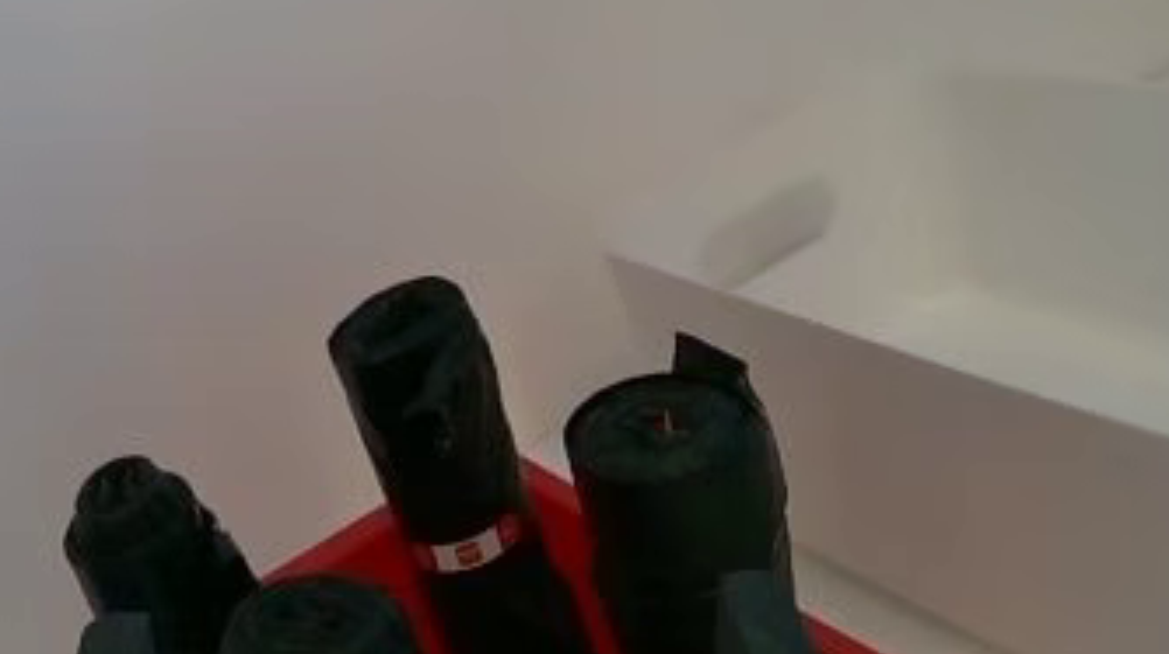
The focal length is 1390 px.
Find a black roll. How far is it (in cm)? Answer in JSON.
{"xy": [411, 354], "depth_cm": 39.0}
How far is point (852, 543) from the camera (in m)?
0.465
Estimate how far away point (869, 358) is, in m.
0.412
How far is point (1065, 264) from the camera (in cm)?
56.9
